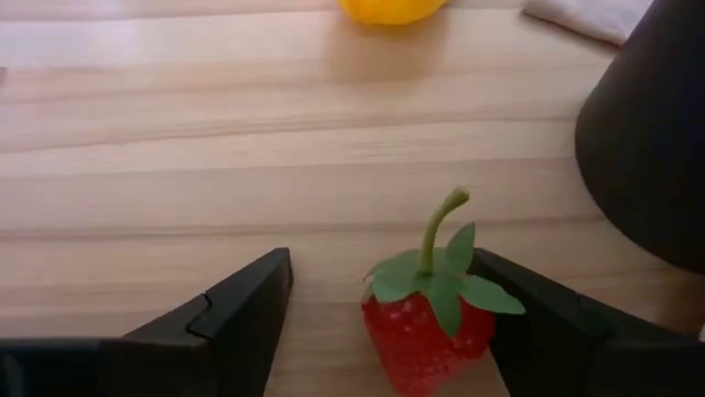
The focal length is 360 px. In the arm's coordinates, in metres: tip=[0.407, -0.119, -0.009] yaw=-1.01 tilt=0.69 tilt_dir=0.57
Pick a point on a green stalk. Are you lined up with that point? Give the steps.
Green stalk: at (426, 263)
Going straight down, the gripper lands at: (385, 262)
Offset right in the image ≈ 0.006 m
Offset up in the image ≈ -0.005 m
Image right, in the arm's axes = (cos(yaw), sin(yaw)) = (cos(-1.01), sin(-1.01)) = (0.532, -0.847)
Image up, in the arm's axes = (-sin(yaw), cos(yaw)) = (0.847, 0.532)
Move = offset right × image right + offset up × image up = 0.006 × (0.532, -0.847) + (-0.005) × (0.847, 0.532) = (-0.001, -0.008) m
Target = tip + move = (0.407, -0.119) + (-0.001, -0.008) = (0.406, -0.127) m
Length of the move = √((-0.001)² + (-0.008)²) = 0.008 m
Lined up (within 0.02 m)? 0.008 < 0.02, so yes
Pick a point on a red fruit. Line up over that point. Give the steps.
Red fruit: at (424, 356)
Going straight down, the gripper lands at: (385, 262)
Offset right in the image ≈ 0.006 m
Offset up in the image ≈ -0.025 m
Image right, in the arm's axes = (cos(yaw), sin(yaw)) = (cos(-1.01), sin(-1.01)) = (0.532, -0.847)
Image up, in the arm's axes = (-sin(yaw), cos(yaw)) = (0.847, 0.532)
Move = offset right × image right + offset up × image up = 0.006 × (0.532, -0.847) + (-0.025) × (0.847, 0.532) = (-0.018, -0.018) m
Target = tip + move = (0.407, -0.119) + (-0.018, -0.018) = (0.389, -0.137) m
Length of the move = √((-0.018)² + (-0.018)²) = 0.025 m
Lined up to begin with (within 0.02 m)? 0.025 ≥ 0.02, so no
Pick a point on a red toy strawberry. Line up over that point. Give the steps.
Red toy strawberry: at (430, 304)
Going straight down, the gripper lands at: (385, 262)
Offset right in the image ≈ 0.006 m
Offset up in the image ≈ -0.015 m
Image right, in the arm's axes = (cos(yaw), sin(yaw)) = (cos(-1.01), sin(-1.01)) = (0.532, -0.847)
Image up, in the arm's axes = (-sin(yaw), cos(yaw)) = (0.847, 0.532)
Move = offset right × image right + offset up × image up = 0.006 × (0.532, -0.847) + (-0.015) × (0.847, 0.532) = (-0.010, -0.013) m
Target = tip + move = (0.407, -0.119) + (-0.010, -0.013) = (0.397, -0.132) m
Length of the move = √((-0.010)² + (-0.013)²) = 0.016 m
Lined up to begin with (within 0.02 m)? 0.016 < 0.02, so yes
